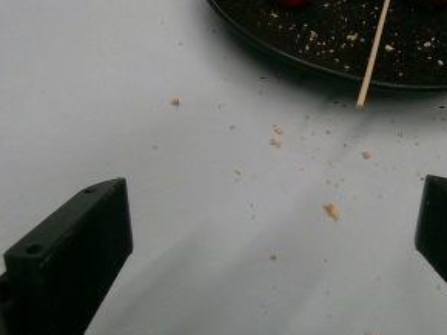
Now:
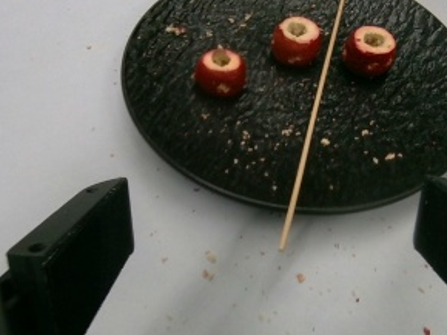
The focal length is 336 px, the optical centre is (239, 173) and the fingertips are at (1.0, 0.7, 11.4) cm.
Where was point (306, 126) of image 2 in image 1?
[372, 35]
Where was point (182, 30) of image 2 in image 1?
out of view
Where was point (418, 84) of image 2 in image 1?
out of view
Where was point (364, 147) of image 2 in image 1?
[428, 54]
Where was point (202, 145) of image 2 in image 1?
[274, 33]
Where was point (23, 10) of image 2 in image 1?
out of view
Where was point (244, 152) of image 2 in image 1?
[313, 44]
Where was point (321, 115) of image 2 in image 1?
[384, 29]
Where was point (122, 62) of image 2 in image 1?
out of view
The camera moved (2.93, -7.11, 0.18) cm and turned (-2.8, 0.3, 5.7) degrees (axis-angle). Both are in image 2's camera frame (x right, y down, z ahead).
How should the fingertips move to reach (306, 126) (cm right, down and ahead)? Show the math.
Match in image 1: (372, 35)
Lens distortion: small
Corrected for the turn = (372, 35) rotated by (2.8, -0.3, -5.7) degrees = (357, 3)
Parallax in y = 3 − 126 = -123 px
Pixels from centre = 3 − 173 = -170 px
Depth = (focal length × move down − pixels from centre × move ahead) ÷ parallax = (336 × (-7.11) − (-170) × 0.18) ÷ (-123) = (-2388.96 − (-30.6)) ÷ (-123) = -2358.36 ÷ (-123) = 19.2 cm
Right of the camera = (x − centre x) × depth ÷ focal length = (306 − 239) × 19.2 ÷ 336 = 3.8 cm
Down from the camera = (y − centre y) × depth ÷ focal length = (126 − 173) × 19.2 ÷ 336 = -2.7 cm
Offset = (right, down, depth) − fingertips = (3.8, -2.7, 19.2) − (1.0, 0.7, 11.4) = (2.8, -3.4, 7.8) cm
Between the fingers? no
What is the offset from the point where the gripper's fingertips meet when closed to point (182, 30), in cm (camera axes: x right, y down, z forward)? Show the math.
Match in image 1: out of view, so can't triangulate
Estimated depth ≈ 22.2 cm
Right of the camera = (x − centre x) × depth ÷ focal length = (182 − 239) × 22.2 ÷ 336 = -3.8 cm
Down from the camera = (y − centre y) × depth ÷ focal length = (30 − 173) × 22.2 ÷ 336 = -9.4 cm
Offset = (right, down, depth) − fingertips = (-3.8, -9.4, 22.2) − (1.0, 0.7, 11.4) = (-4.8, -10.1, 10.8) cm
Between the fingers? no
